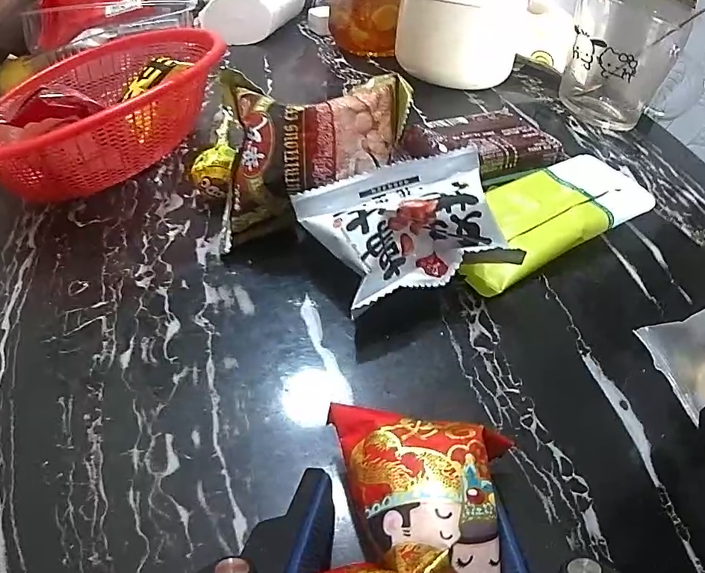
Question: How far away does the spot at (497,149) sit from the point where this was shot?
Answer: 22.3 centimetres

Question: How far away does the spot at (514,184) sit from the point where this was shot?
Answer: 21.8 centimetres

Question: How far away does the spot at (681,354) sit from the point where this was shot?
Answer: 13.3 centimetres

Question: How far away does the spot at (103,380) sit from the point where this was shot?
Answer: 15.2 centimetres

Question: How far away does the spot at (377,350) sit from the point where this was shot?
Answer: 16.1 centimetres

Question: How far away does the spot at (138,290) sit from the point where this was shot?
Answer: 18.3 centimetres

